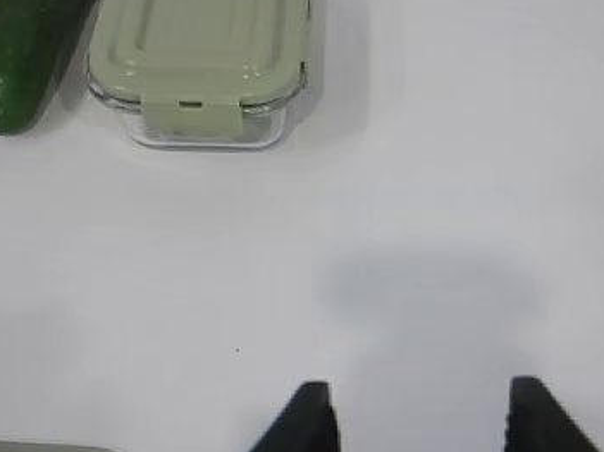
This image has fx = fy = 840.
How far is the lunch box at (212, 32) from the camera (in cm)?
40.5
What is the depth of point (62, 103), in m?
0.455
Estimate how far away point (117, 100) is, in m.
0.408
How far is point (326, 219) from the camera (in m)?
0.425
